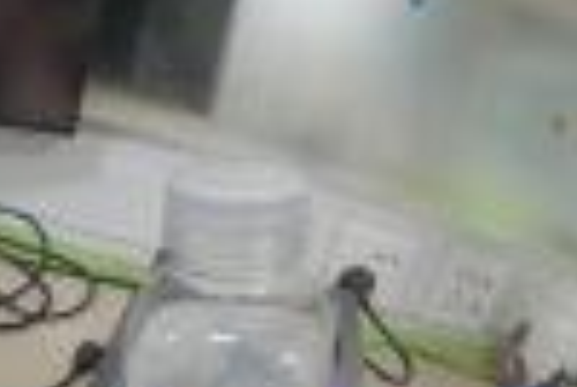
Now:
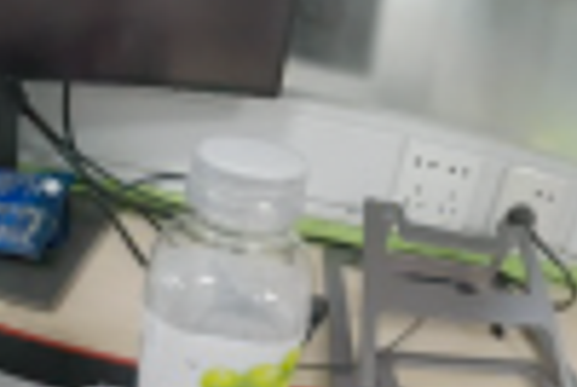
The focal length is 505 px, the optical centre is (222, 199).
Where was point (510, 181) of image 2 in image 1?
[345, 240]
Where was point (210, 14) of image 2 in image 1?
[11, 47]
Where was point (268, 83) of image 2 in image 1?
[63, 120]
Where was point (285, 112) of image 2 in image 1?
[96, 151]
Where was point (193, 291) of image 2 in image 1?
moved
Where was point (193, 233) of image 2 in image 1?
moved
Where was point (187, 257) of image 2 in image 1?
moved
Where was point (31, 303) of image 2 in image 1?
out of view
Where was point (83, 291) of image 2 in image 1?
out of view
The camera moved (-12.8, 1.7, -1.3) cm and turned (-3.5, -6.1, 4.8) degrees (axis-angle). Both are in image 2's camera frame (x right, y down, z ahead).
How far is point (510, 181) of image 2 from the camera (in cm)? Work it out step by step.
Match in image 1: (345, 240)
Lens distortion: too large to triangulate
Depth by eye: about 46.1 cm
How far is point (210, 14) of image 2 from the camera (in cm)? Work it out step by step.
Match in image 1: (11, 47)
Lens distortion: too large to triangulate
Depth by eye: about 38.1 cm
